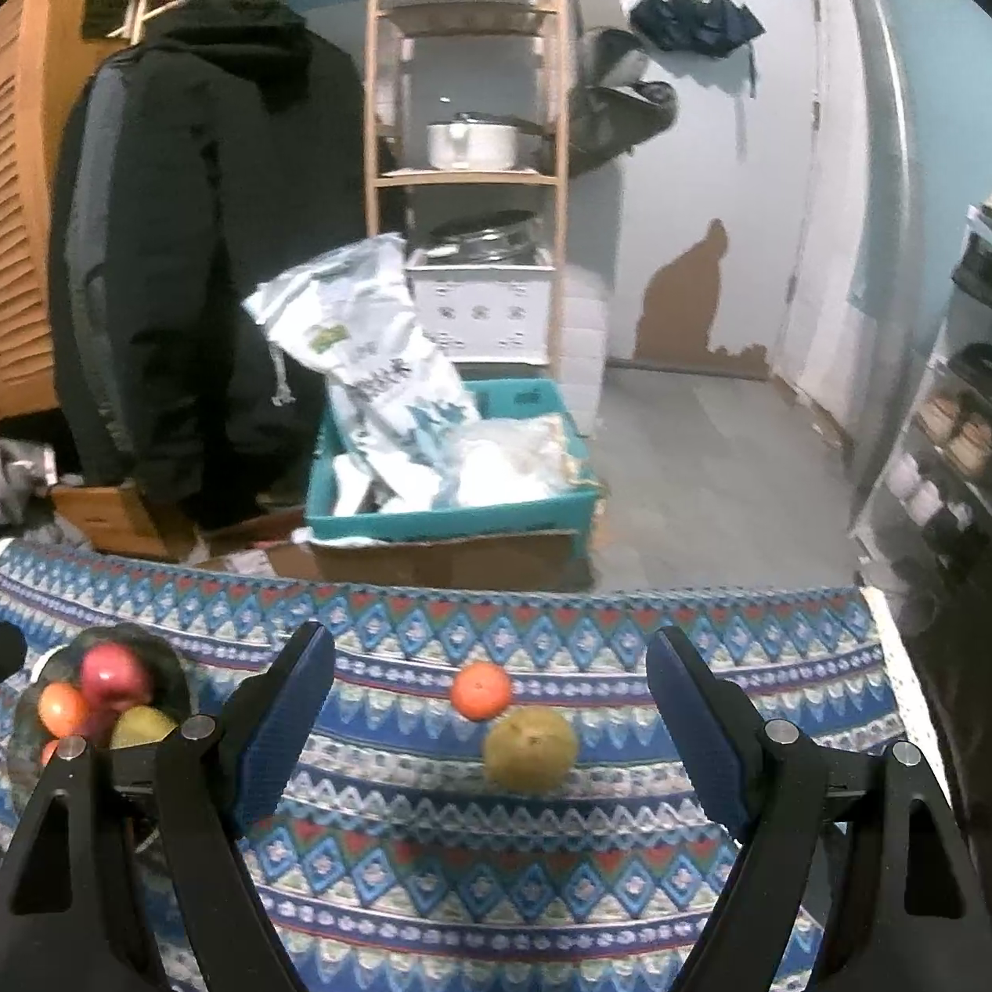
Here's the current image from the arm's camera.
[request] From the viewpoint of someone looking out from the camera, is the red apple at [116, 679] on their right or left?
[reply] Left.
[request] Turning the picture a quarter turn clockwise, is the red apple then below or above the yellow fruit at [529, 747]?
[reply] Above.
